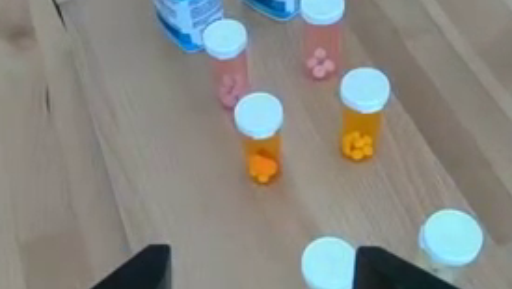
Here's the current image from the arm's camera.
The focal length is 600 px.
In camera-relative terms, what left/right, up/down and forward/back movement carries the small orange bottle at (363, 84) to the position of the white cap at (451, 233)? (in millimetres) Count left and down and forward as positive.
-29, +78, -50
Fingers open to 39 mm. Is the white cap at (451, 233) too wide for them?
No
